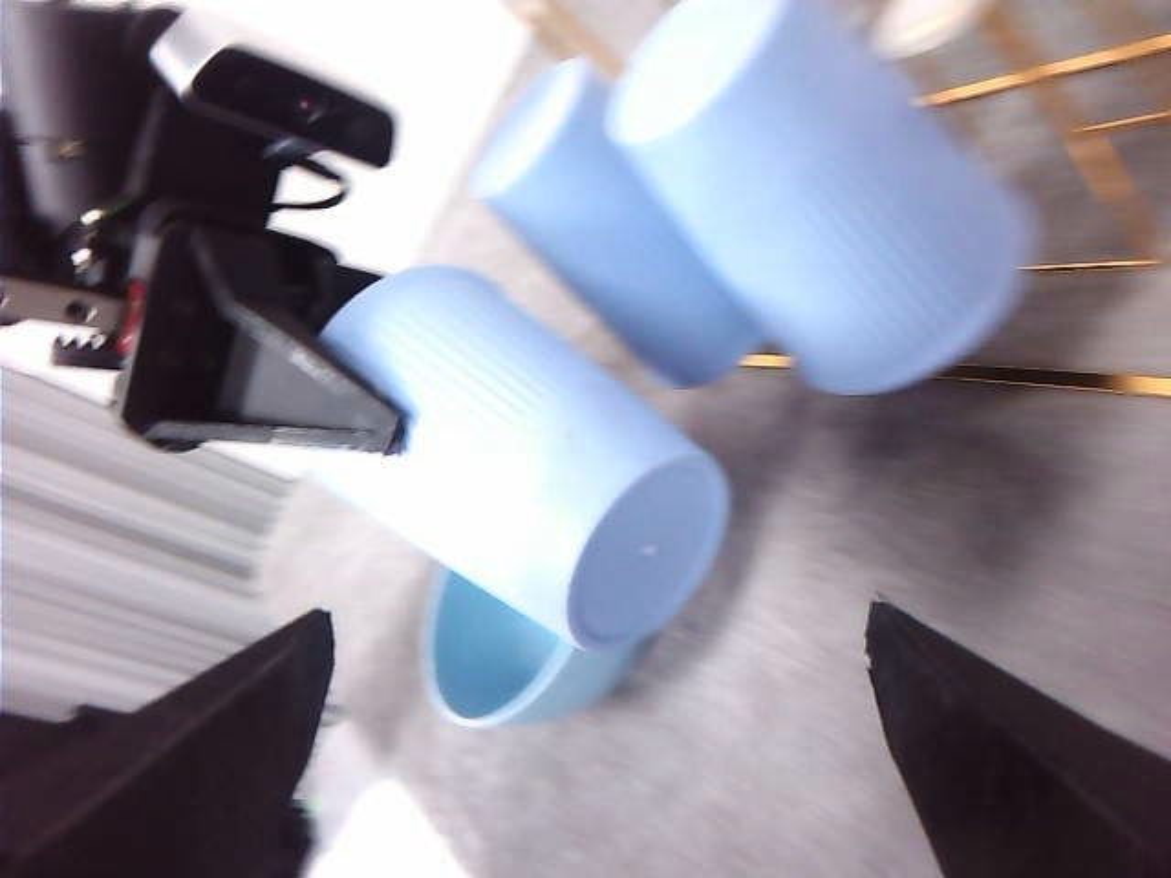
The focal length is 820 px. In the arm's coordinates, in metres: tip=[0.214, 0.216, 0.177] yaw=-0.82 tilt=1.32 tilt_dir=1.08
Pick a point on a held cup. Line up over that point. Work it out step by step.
Held cup: at (531, 458)
Where the gripper would land: (1122, 866)
Offset right in the picture ≈ -0.046 m
Offset up in the picture ≈ 0.078 m
Picture right, in the arm's axes = (cos(yaw), sin(yaw)) = (cos(-0.82), sin(-0.82)) = (0.682, -0.731)
Picture up, in the arm's axes = (-sin(yaw), cos(yaw)) = (0.731, 0.682)
Move = offset right · picture right + offset up · picture up = -0.046 · (0.682, -0.731) + 0.078 · (0.731, 0.682) = (0.026, 0.087) m
New position = tip + move = (0.214, 0.216) + (0.026, 0.087) = (0.240, 0.303) m
Length of the move = √(0.026² + 0.087²) = 0.091 m
Lined up before moving (within 0.02 m)? 0.091 ≥ 0.02, so no
